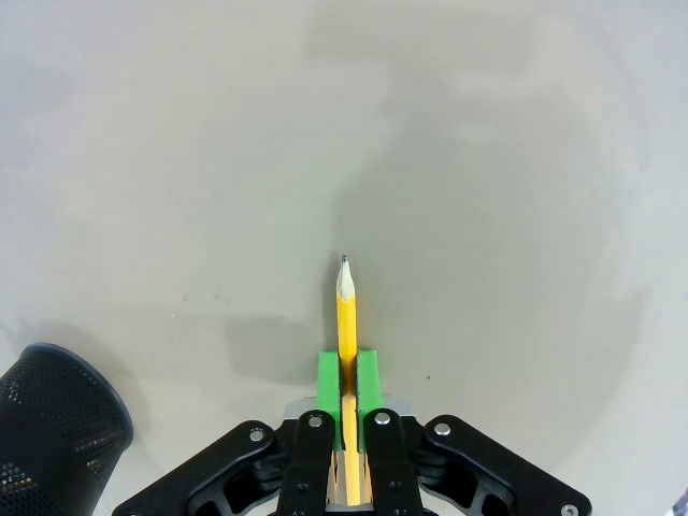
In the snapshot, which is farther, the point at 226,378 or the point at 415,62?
the point at 226,378

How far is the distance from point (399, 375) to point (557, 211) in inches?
3.81

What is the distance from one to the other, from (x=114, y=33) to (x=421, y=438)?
17.4cm

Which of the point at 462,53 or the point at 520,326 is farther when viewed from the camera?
the point at 520,326

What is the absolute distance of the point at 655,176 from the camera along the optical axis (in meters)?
0.134

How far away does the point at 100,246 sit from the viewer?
5.62 inches

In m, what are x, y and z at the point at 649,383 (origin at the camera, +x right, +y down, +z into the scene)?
(0.185, 0.070, 0.178)

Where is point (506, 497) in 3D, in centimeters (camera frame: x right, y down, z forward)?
(3.9, 5.5, 7.6)

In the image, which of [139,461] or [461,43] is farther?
[139,461]

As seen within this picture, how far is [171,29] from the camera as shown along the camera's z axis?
11.3 cm

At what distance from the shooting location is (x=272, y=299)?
15.2 centimetres

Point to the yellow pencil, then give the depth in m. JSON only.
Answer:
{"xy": [347, 313], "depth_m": 0.146}

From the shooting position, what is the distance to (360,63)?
0.120 metres

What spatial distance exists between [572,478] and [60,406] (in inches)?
11.95

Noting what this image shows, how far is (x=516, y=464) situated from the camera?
83mm

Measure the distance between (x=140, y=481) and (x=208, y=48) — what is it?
24.3 centimetres

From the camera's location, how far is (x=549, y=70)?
4.71 inches

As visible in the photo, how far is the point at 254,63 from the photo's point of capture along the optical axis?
120 millimetres
